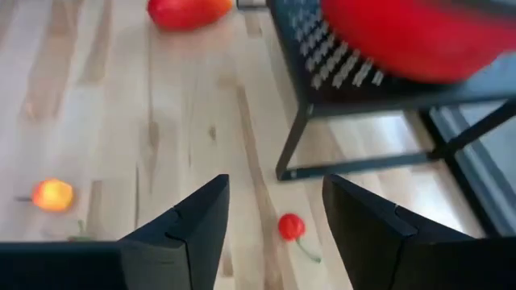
1. Which half of the frame is the better place to drop a tool that must not touch the matte red pomegranate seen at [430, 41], right or left?
left
2. If the robot was trying to centre the matte red pomegranate, did its aim overshoot to the right?
no
3. Stretching a string straight from the camera to each, which of the matte red pomegranate or the smooth red ball-shaped fruit seen at [291, 224] needs more string?
the smooth red ball-shaped fruit
